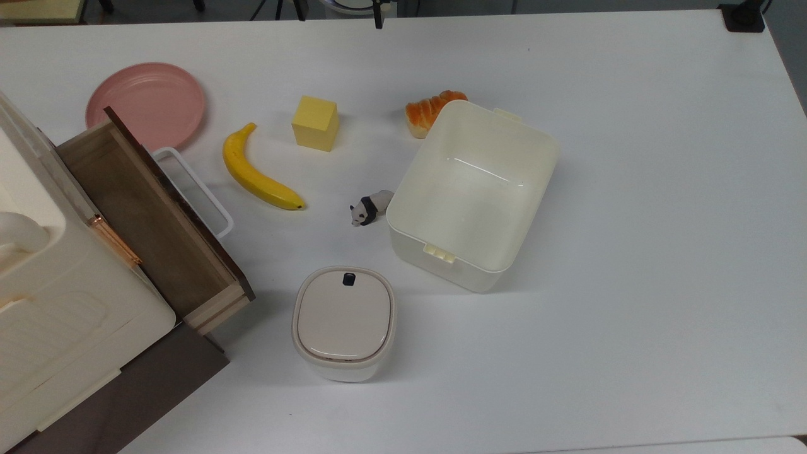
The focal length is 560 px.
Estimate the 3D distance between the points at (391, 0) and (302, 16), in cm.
11.8
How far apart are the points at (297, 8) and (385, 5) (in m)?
0.104
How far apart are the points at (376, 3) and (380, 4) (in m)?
0.010
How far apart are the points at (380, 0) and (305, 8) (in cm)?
10.3
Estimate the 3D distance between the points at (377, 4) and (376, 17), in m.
0.020
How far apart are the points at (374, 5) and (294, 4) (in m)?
0.099
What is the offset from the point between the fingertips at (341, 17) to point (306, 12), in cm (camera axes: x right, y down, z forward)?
-4.1, -0.6, 0.3
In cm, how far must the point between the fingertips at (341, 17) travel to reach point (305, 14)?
4.3
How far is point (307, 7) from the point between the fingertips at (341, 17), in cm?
4.3
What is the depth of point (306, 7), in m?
0.663
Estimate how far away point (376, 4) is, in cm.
62.0
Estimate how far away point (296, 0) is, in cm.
63.9
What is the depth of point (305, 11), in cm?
66.2
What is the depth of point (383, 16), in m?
0.638
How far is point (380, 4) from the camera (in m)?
0.615
